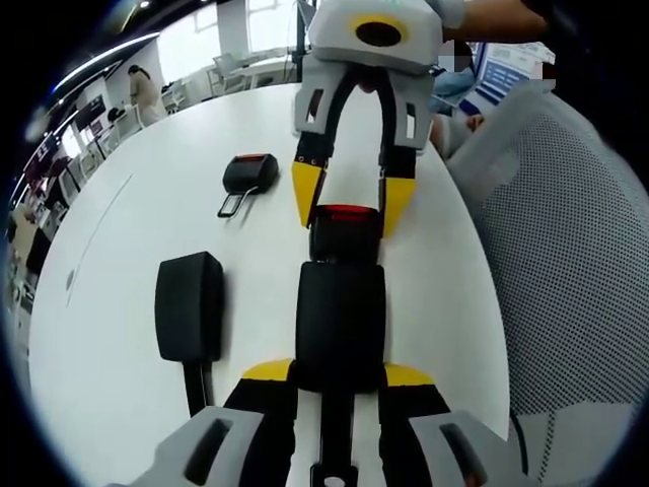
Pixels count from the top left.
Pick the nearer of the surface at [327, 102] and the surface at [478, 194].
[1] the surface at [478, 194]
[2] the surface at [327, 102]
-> 2
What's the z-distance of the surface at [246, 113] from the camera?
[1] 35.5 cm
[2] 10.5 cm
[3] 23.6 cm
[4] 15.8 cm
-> 1
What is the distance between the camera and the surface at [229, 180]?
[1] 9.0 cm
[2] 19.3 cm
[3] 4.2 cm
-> 2
